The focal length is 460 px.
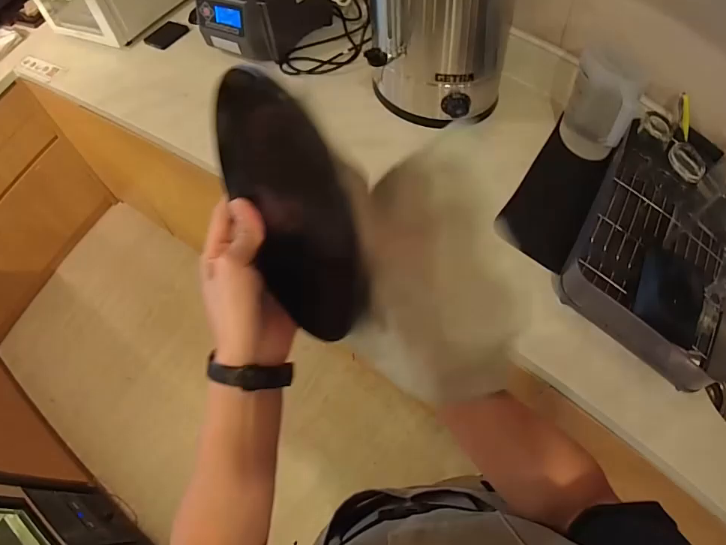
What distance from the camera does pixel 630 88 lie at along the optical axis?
647 millimetres

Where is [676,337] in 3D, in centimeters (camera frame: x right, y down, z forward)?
(51.1, 8.4, 61.5)

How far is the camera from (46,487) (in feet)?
3.33

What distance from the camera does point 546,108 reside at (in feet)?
2.98

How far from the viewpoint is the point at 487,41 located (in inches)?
28.78

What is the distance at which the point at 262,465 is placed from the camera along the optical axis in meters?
0.35

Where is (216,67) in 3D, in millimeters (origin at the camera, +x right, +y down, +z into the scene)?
(-319, -482, 956)

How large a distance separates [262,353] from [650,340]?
58.8 cm

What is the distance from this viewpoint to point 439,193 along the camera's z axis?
1.033 ft

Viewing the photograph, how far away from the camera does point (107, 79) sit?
1.02 metres

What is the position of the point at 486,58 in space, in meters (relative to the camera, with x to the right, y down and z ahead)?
(0.236, -0.397, 0.771)

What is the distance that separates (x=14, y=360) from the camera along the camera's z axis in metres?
1.58

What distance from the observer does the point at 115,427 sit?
4.800 ft

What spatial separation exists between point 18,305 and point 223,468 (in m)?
1.92

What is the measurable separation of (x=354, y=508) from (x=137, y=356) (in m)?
1.35
